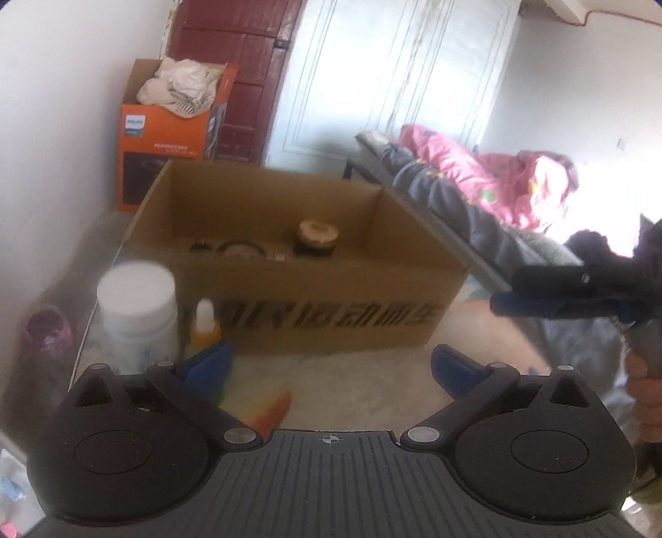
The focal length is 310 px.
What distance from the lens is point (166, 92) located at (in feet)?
3.179

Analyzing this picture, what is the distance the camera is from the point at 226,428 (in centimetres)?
6.3

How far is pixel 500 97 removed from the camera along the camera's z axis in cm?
208.7

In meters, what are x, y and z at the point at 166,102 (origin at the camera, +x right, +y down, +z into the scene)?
(-0.659, -0.681, 0.974)

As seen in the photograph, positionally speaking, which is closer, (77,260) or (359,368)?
(359,368)

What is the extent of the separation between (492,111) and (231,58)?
2102 mm

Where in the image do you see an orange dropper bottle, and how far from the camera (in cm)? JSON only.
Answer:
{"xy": [205, 327], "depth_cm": 17.7}

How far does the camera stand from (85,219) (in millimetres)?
955

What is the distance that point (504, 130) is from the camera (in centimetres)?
212.8

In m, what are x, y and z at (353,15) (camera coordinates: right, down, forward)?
(0.136, -1.623, 1.459)

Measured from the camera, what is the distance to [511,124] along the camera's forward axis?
2060 mm

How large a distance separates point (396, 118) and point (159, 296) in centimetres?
217.5

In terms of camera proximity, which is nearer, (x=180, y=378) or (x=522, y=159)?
(x=180, y=378)

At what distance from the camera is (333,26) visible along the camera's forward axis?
58.59 inches

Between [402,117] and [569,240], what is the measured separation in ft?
5.253

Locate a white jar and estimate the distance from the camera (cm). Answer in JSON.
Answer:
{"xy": [139, 314], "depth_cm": 14.5}

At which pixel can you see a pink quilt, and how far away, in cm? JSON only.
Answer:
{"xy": [488, 182], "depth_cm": 85.8}

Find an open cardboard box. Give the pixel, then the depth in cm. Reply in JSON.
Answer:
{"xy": [289, 298], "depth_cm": 23.0}

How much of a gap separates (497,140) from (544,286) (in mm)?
2703

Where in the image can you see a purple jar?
(45,335)

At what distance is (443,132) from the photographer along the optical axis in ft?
6.844

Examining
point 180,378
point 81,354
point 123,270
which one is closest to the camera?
point 180,378
